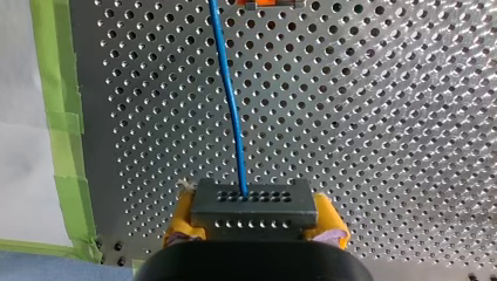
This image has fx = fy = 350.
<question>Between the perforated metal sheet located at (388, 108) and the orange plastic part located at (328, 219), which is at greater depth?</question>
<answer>The perforated metal sheet.</answer>
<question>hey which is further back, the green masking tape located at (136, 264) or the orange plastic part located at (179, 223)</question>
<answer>The green masking tape.</answer>
